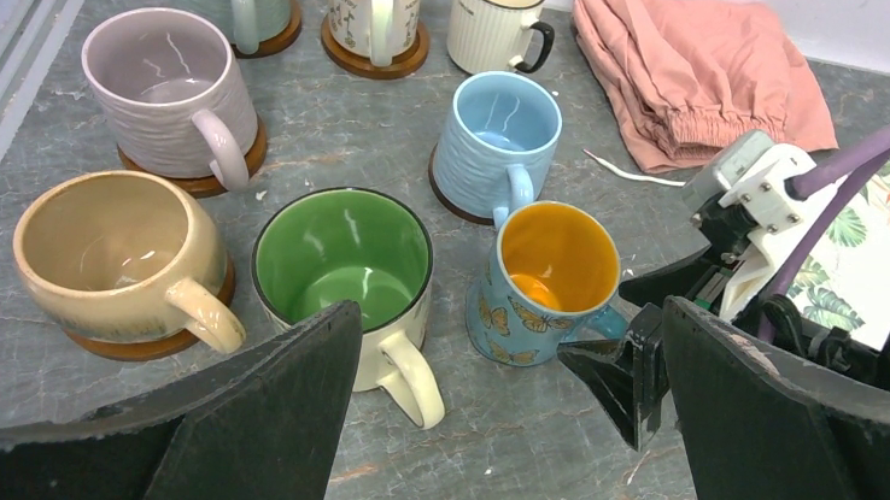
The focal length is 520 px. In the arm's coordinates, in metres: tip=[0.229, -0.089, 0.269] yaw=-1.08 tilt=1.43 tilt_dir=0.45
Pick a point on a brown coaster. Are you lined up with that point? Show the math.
Brown coaster: at (122, 352)
Going straight down, the gripper lands at: (421, 457)
Gap right in the image: about -0.203 m
Gap up in the image: about 0.055 m
Image right, in the arm's axes = (cos(yaw), sin(yaw)) = (cos(-1.08), sin(-1.08)) = (0.471, -0.882)
Image up, in the arm's axes = (-sin(yaw), cos(yaw)) = (0.882, 0.471)
Move = gap right * image right + gap up * image up = -0.203 * (0.471, -0.882) + 0.055 * (0.882, 0.471) = (-0.047, 0.205) m
New position = tip + move = (0.229, -0.089) + (-0.047, 0.205) = (0.182, 0.116) m
Length of the move = sqrt((-0.047)^2 + 0.205^2) = 0.210 m
Lined up (within 0.02 m)? 0.210 >= 0.02, so no
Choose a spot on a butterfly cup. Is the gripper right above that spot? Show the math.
Butterfly cup: at (544, 286)
Going straight down, the gripper lands at: (421, 457)
Gap right in the image: about 0.091 m
Gap up in the image: about 0.138 m
Image right, in the arm's axes = (cos(yaw), sin(yaw)) = (cos(-1.08), sin(-1.08)) = (0.471, -0.882)
Image up, in the arm's axes = (-sin(yaw), cos(yaw)) = (0.882, 0.471)
Move = gap right * image right + gap up * image up = 0.091 * (0.471, -0.882) + 0.138 * (0.882, 0.471) = (0.165, -0.015) m
New position = tip + move = (0.229, -0.089) + (0.165, -0.015) = (0.394, -0.104) m
Length of the move = sqrt(0.165^2 + (-0.015)^2) = 0.166 m
Lined up (within 0.02 m)? 0.166 >= 0.02, so no
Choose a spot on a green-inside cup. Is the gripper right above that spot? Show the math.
Green-inside cup: at (343, 250)
Going straight down, the gripper lands at: (421, 457)
Gap right in the image: about -0.072 m
Gap up in the image: about 0.130 m
Image right, in the arm's axes = (cos(yaw), sin(yaw)) = (cos(-1.08), sin(-1.08)) = (0.471, -0.882)
Image up, in the arm's axes = (-sin(yaw), cos(yaw)) = (0.882, 0.471)
Move = gap right * image right + gap up * image up = -0.072 * (0.471, -0.882) + 0.130 * (0.882, 0.471) = (0.081, 0.125) m
New position = tip + move = (0.229, -0.089) + (0.081, 0.125) = (0.310, 0.036) m
Length of the move = sqrt(0.081^2 + 0.125^2) = 0.149 m
Lined up (within 0.02 m)? 0.149 >= 0.02, so no
